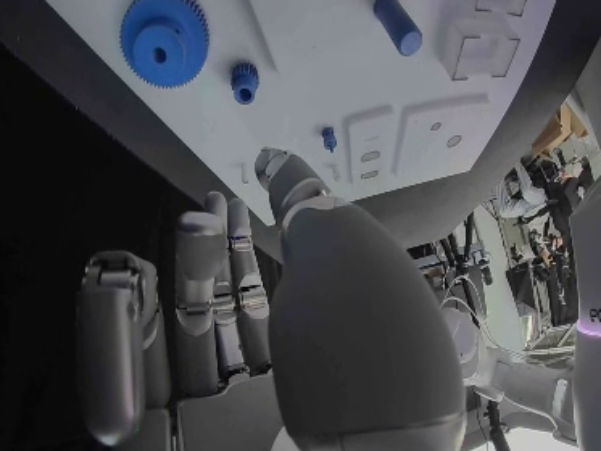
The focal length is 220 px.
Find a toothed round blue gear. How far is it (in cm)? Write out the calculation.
Location: (245, 81)
Endpoints: (244, 63), (244, 103)
Apparent span = 103 - 63 = 40 px
True span ~ 2.5 cm
Distance from the camera = focal length * true span / apparent span = 220 * 2.5 / 40 = 13.8 cm
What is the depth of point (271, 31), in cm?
11.1
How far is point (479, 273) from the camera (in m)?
1.250
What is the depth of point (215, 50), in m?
0.126
